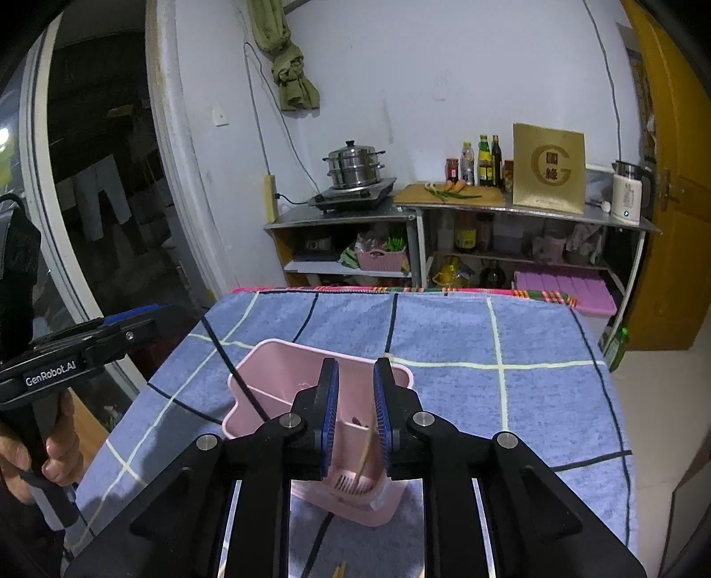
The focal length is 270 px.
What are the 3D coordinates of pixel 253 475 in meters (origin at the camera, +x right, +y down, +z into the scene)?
(-0.026, 0.047, 0.058)

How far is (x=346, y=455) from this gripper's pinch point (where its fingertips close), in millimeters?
133

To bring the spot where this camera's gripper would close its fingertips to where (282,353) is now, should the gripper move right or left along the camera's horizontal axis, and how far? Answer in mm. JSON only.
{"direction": "left", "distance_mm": 68}

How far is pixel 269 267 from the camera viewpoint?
136.2cm

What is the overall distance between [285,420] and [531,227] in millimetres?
1441

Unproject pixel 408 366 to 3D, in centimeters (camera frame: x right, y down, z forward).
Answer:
(7.6, 9.3, 36.6)

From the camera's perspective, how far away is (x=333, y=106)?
1.268 metres

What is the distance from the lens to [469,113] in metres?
1.034

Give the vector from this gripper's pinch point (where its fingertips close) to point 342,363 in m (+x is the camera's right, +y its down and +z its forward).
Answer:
(-0.010, 0.016, 0.089)

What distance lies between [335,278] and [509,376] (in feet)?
4.168

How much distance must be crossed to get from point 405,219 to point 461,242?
1.488ft

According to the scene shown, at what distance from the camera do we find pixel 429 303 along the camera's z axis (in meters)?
0.459

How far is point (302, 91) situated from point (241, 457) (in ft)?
5.458

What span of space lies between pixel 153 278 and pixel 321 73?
9.835 ft

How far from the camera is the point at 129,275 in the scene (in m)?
2.454

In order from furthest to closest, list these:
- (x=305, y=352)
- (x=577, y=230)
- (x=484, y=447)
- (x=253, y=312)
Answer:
(x=577, y=230) → (x=253, y=312) → (x=305, y=352) → (x=484, y=447)

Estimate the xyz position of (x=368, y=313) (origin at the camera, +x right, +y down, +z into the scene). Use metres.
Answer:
(0.025, 0.026, 0.476)

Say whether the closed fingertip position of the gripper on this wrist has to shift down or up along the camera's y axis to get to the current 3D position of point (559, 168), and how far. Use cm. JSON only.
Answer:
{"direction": "up", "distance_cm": 48.8}

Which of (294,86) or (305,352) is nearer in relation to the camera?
(305,352)

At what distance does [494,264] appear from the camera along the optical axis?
51.82 inches

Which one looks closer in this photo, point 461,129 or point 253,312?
point 253,312

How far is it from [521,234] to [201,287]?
2.038 m

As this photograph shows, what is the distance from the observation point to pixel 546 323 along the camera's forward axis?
14.37 inches

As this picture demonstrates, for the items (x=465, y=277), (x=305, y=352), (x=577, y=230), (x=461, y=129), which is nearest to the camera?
(x=305, y=352)

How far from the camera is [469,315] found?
42.2 centimetres

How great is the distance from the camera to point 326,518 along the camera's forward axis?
0.675ft
